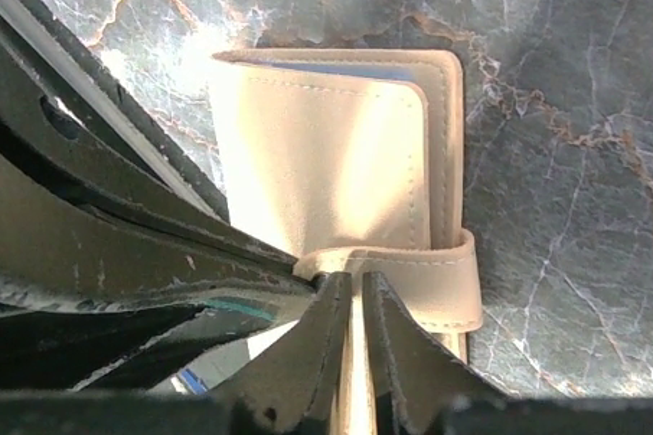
Operator: my fingertips and the beige card holder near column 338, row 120, less than 2 centimetres apart? True or false?
Robot: False.
